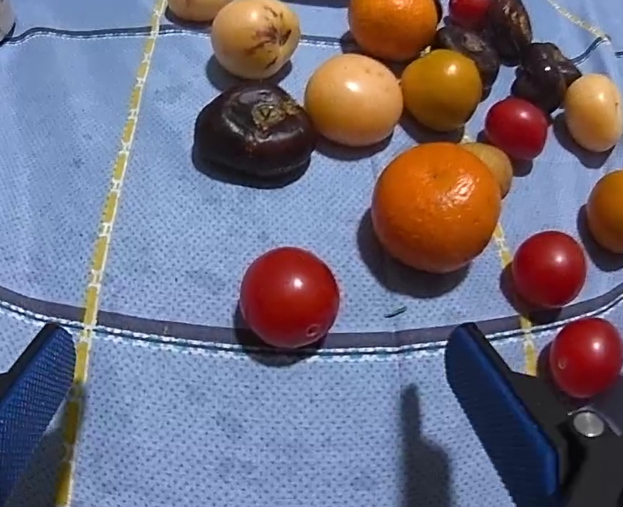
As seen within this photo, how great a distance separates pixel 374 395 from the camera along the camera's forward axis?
0.140 metres

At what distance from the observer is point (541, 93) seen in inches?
8.05

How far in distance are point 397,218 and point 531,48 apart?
17.0 centimetres

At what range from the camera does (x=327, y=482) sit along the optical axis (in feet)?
0.410

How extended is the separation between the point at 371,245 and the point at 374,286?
0.017m

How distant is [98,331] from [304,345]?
68mm

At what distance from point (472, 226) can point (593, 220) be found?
8.2cm

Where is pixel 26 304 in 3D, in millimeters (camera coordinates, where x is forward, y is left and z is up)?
(137, 99, -21)

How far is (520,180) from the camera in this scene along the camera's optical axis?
7.76 inches

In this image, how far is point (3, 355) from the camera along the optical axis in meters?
0.126

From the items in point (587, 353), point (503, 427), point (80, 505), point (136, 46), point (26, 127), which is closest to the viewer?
point (503, 427)

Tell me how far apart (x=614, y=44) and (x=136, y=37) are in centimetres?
36.4

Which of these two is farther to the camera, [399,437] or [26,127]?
[26,127]

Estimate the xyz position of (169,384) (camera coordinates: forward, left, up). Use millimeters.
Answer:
(134, 43, -42)

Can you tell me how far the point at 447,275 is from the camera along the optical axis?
166 mm

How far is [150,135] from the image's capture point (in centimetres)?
18.2

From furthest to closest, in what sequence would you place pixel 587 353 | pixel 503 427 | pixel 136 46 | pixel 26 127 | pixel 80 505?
1. pixel 136 46
2. pixel 26 127
3. pixel 587 353
4. pixel 80 505
5. pixel 503 427

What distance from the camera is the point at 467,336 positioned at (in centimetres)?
10.8

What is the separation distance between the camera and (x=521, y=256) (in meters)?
0.156

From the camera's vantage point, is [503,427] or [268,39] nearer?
[503,427]

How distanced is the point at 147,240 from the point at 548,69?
0.212 metres

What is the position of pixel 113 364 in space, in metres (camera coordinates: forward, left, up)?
(0.133, 0.062, -0.037)

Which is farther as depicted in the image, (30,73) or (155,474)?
(30,73)
